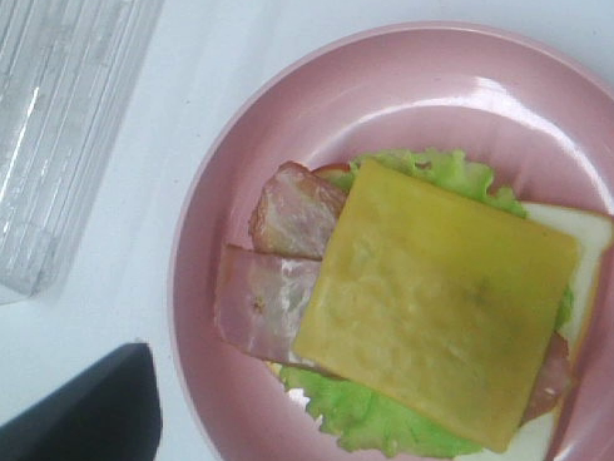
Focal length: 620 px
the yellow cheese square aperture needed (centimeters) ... 8.4
